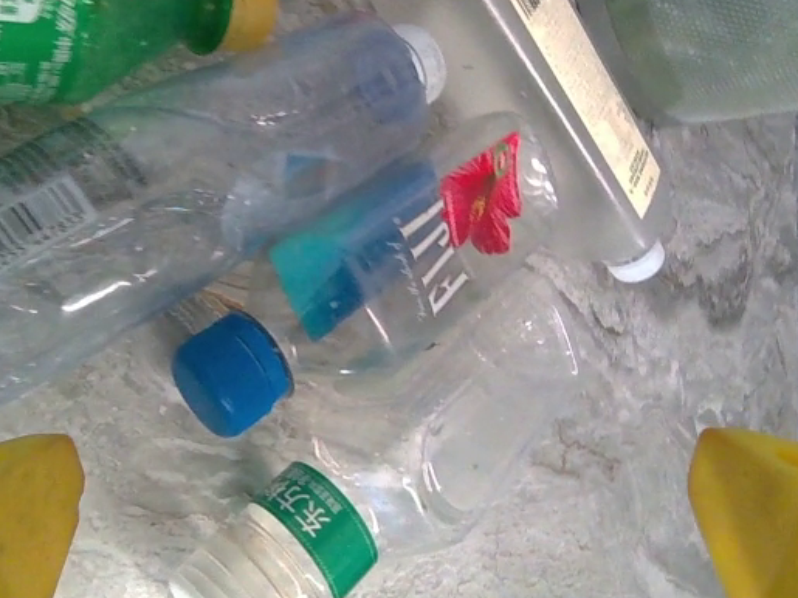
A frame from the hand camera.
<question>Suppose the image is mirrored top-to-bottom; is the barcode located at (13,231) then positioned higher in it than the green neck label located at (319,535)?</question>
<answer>no</answer>
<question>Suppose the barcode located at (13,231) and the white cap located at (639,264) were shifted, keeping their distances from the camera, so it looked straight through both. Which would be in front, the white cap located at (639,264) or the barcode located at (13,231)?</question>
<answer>the barcode</answer>
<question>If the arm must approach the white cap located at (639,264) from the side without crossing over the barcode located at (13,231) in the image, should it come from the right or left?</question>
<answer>right</answer>
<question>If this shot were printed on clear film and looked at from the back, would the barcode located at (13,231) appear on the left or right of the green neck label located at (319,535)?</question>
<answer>right</answer>
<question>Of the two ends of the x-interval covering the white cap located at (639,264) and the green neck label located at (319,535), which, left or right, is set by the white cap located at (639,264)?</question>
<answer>right</answer>
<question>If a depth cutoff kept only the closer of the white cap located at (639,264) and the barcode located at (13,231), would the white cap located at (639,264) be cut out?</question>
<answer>yes</answer>
